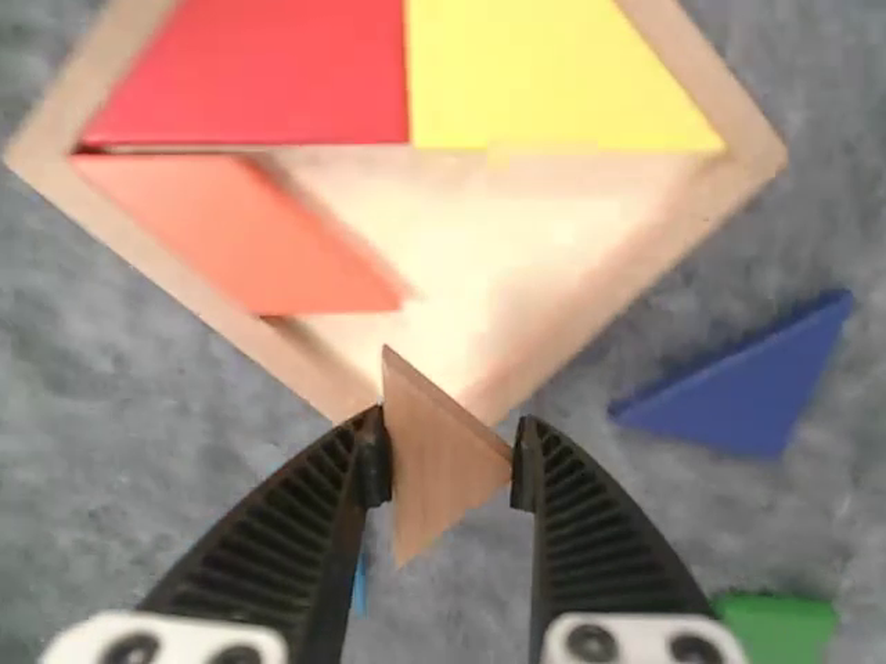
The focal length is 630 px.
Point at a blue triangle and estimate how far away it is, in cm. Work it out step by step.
Pixel: (749, 394)
Edge pixels: (724, 343), (780, 453)
Apparent span = sqrt((780 - 724)**2 + (453 - 343)**2) = 123 px
Actual span ~ 3.5 cm
Depth = focal length * actual span / apparent span = 630 * 3.5 / 123 = 17.9 cm
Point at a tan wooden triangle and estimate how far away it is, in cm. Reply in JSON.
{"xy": [435, 477], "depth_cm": 12.5}
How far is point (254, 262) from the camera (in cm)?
14.9
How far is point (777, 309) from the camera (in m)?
0.169
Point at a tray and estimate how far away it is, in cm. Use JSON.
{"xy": [749, 159], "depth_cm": 14.7}
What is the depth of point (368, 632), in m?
0.203
